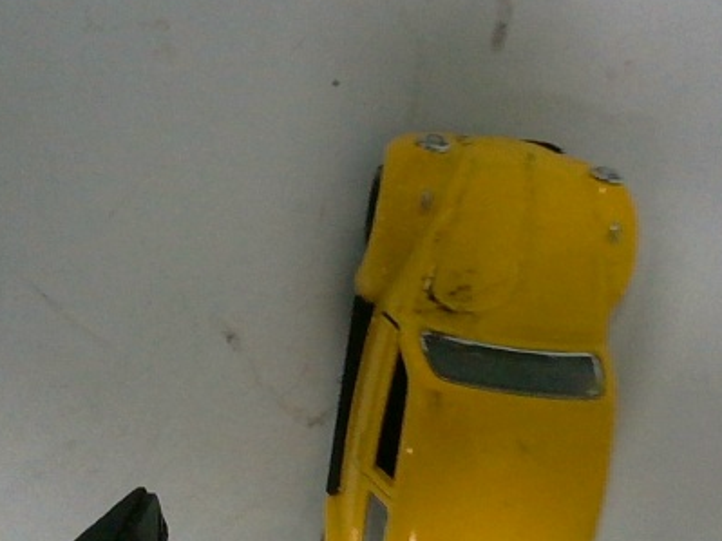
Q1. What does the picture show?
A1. A yellow toy car seen from above on a scuffed, pale surface, with a dark tip at the lower left edge.

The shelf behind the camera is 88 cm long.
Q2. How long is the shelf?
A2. The shelf is 88 cm long.

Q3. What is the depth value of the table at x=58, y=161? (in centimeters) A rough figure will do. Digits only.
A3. 13

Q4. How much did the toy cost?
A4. Can't tell from the photo.

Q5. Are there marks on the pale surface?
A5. Yes, a few.

